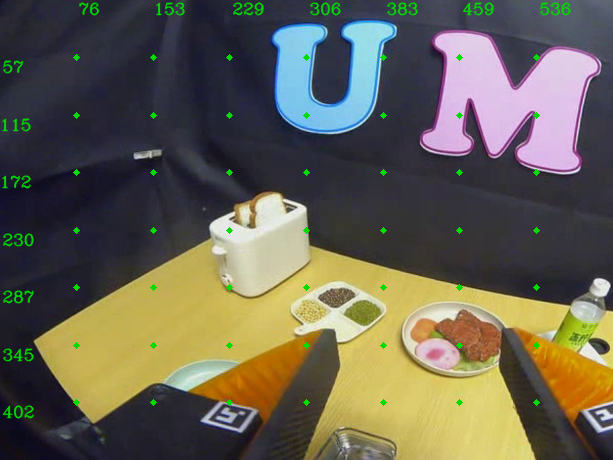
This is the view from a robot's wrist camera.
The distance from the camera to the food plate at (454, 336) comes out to 0.526 m.
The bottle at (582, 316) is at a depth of 0.364 m.
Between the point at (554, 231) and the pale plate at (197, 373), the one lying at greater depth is the point at (554, 231).
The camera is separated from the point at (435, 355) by 0.507 m.
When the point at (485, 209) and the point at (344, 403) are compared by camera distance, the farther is the point at (485, 209).
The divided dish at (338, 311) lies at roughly 0.654 m from the camera.
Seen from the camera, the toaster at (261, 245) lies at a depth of 0.692 m.
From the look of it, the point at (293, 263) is 0.808 m from the camera.
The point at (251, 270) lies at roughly 0.695 m from the camera.
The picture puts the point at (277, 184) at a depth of 0.951 m.
